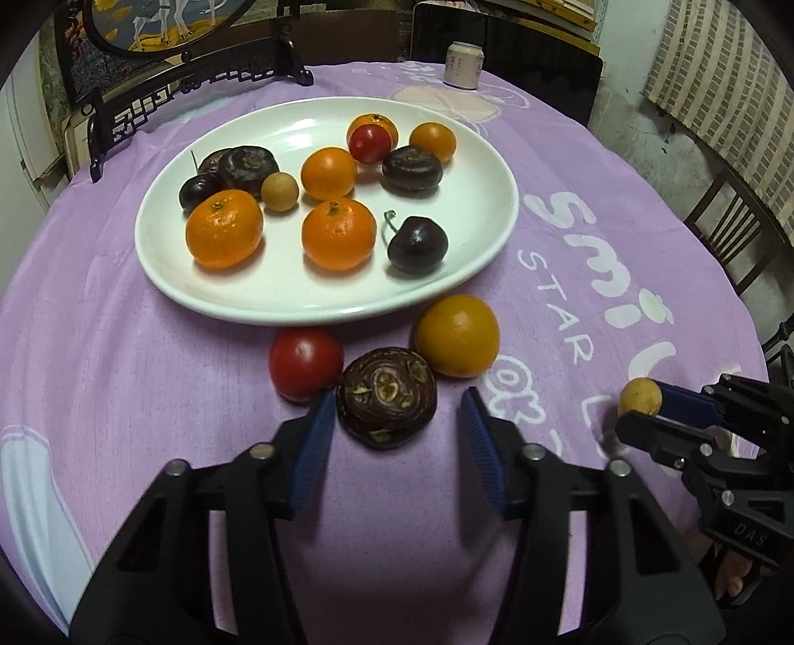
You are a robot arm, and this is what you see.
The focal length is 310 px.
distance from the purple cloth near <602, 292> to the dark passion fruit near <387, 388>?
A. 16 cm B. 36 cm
A. 16 cm
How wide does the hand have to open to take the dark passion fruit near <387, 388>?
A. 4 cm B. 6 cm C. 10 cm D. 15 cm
A. 4 cm
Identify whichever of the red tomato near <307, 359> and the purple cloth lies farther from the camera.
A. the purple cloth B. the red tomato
A. the purple cloth
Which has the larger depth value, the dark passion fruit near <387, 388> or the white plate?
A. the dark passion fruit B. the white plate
B. the white plate
